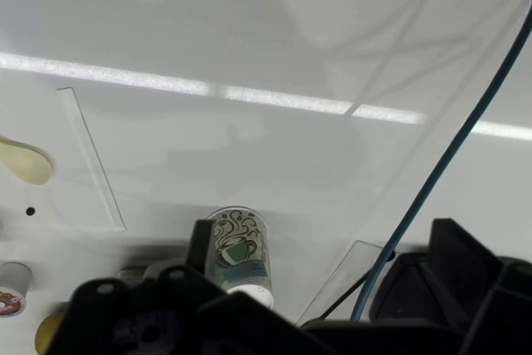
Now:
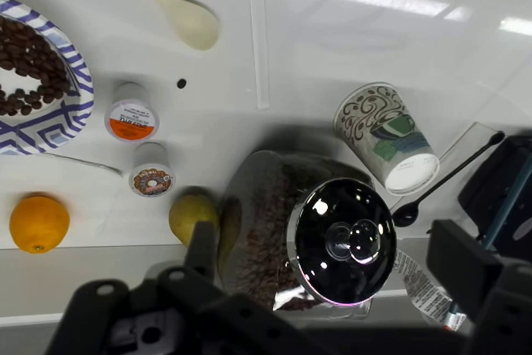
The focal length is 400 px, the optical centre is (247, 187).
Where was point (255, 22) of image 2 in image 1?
[88, 159]
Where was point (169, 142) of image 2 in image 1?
[31, 261]
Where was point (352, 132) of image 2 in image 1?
hidden
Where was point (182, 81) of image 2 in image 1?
[30, 209]
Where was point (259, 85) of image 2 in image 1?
[109, 211]
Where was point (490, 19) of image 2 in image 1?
[331, 150]
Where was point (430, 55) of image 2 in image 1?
[280, 182]
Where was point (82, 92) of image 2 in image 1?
out of view
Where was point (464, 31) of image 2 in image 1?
[308, 160]
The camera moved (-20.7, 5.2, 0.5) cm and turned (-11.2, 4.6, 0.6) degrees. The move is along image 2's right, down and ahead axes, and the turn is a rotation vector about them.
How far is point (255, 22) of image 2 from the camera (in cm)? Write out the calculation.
Match in image 1: (88, 159)
Lens distortion: small
Without the rotation = (88, 159) rotated by (11.2, -4.6, -0.6) degrees = (42, 78)
Parallax in x = 42 − 255 = -213 px
Pixels from centre = 42 − 247 = -205 px
Depth = (focal length × move right − pixels from centre × move ahead) / parallax = (400 × (-20.7) − (-205) × 0.5) / (-213) = (-8280 − (-102.5)) / (-213) = -8177.5 / (-213) = 38.4 cm
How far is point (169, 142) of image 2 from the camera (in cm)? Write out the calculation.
Match in image 1: (31, 261)
Lens distortion: small
Without the rotation = (31, 261) rotated by (11.2, -4.6, -0.6) degrees = (-8, 186)
Parallax in x = -8 − 169 = -177 px
Pixels from centre = -8 − 247 = -255 px
Depth = (focal length × move right − pixels from centre × move ahead) / parallax = (400 × (-20.7) − (-255) × 0.5) / (-177) = (-8280 − (-127.5)) / (-177) = -8152.5 / (-177) = 46.1 cm
